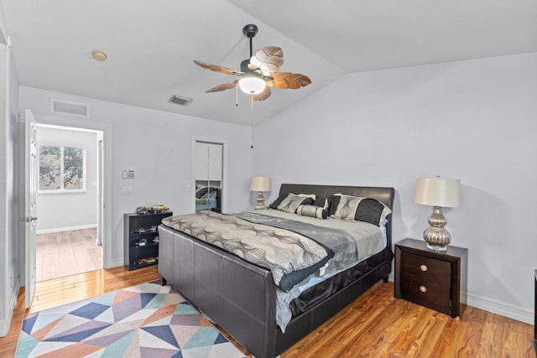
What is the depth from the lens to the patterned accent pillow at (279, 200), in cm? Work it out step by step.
Opposite edges: (271, 208), (287, 193)
Real span parallel to the image plane ≈ 39.6 cm
Span in pixels = √((287 − 271)² + (208 − 193)²) = 22 px
Focal length ≈ 260 px
Distance = focal length × real span ÷ span in pixels = 260 × 39.6 ÷ 22 = 468.0 cm
